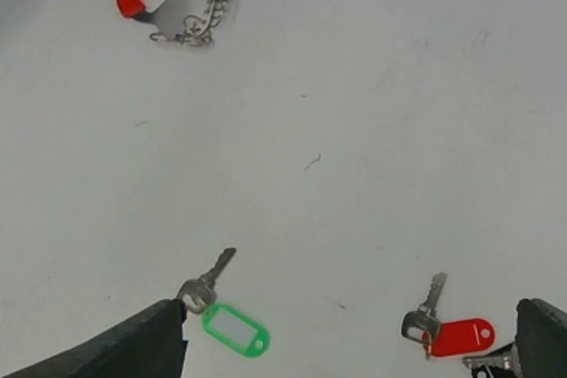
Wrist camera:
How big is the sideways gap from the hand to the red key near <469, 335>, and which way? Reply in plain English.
Roughly 3.0 inches right.
